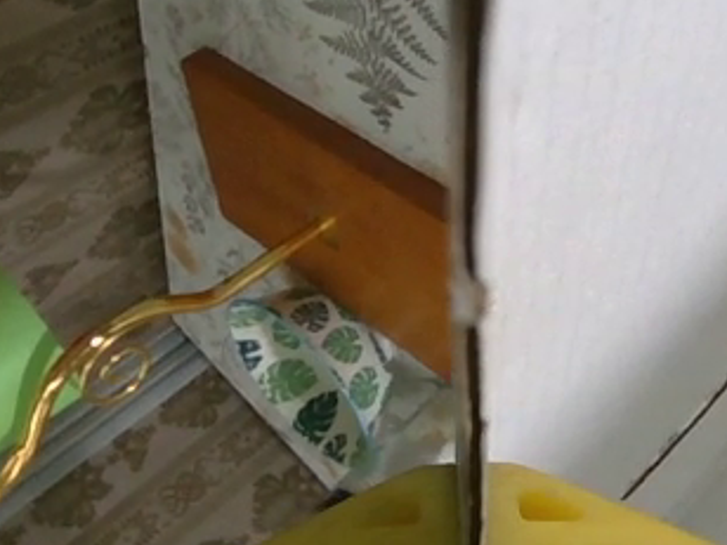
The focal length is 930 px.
Input: How far back from the lens is point (x=383, y=5), in inches?
Output: 15
Input: For the log: distance between point (x=239, y=456) and point (x=383, y=5), in inches?
Output: 25
Input: What's the camera depth reading for point (x=107, y=83), in inches?
Output: 24
Input: How far away does point (x=126, y=303) sit from the point where this was shot, in inches?
Output: 33
Input: Which of the two, point (x=76, y=475) or point (x=15, y=402), is further from the camera?
Output: point (x=76, y=475)
